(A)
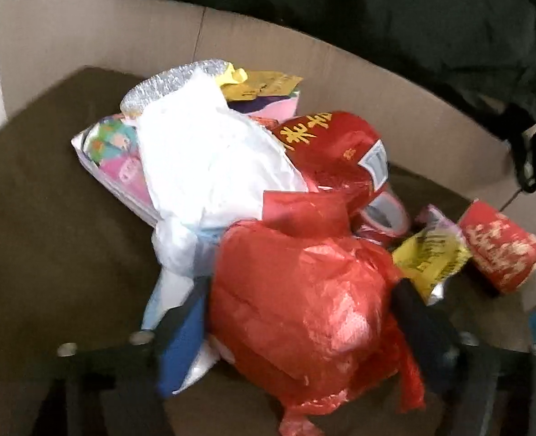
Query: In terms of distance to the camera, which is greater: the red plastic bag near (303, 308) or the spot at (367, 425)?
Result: spot at (367, 425)
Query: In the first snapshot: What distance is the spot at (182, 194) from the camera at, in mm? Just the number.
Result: 117
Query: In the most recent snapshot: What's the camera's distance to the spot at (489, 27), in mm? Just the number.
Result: 147
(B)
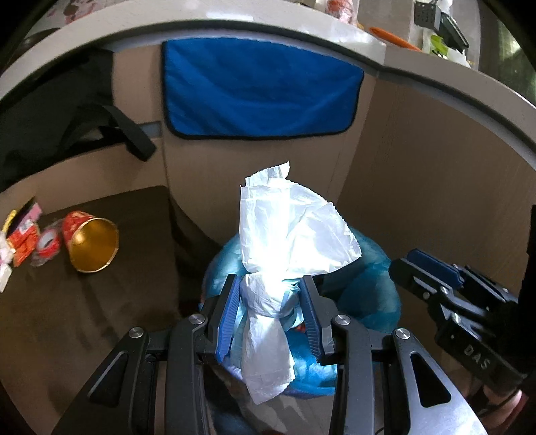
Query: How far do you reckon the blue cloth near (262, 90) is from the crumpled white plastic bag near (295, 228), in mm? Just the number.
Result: 260
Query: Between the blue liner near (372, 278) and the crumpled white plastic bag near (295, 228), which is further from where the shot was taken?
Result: blue liner
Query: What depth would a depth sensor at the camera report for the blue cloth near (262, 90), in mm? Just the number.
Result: 269
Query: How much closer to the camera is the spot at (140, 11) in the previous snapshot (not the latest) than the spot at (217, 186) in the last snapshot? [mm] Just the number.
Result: 152
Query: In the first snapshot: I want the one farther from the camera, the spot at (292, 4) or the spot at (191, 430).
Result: spot at (292, 4)
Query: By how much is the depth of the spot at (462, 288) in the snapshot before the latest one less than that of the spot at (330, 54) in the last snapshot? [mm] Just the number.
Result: 64
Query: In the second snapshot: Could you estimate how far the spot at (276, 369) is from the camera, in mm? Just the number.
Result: 92
